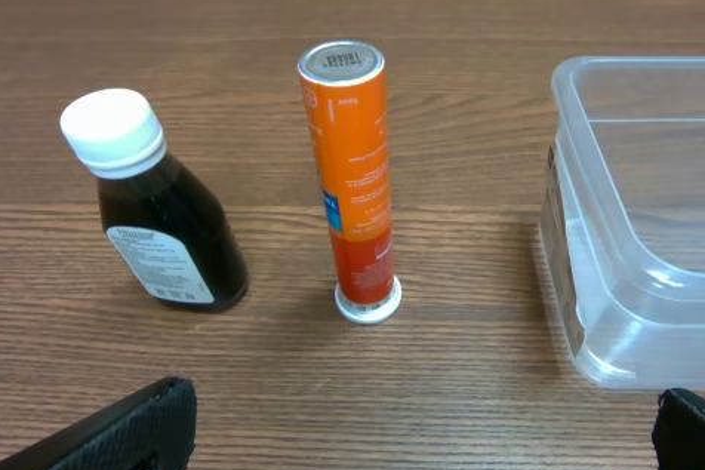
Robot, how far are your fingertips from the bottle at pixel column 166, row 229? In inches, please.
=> Approximately 6.0 in.
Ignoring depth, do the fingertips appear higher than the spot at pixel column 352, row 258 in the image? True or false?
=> False.
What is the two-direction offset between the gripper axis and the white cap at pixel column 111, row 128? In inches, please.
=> The alignment correction needed for the white cap at pixel column 111, row 128 in the gripper's frame is 4.3 in left and 1.3 in up.
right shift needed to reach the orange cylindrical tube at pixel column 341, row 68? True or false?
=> false
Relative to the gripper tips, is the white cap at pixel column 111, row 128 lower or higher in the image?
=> The white cap at pixel column 111, row 128 is higher in the image.
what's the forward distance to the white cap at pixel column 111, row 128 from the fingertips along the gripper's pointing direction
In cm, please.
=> 9.6 cm ahead.
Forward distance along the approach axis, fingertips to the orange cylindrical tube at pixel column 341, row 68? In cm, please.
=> That'd be 8.5 cm.
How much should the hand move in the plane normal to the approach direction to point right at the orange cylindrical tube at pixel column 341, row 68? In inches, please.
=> The gripper should go 1.0 in left and 2.1 in up.
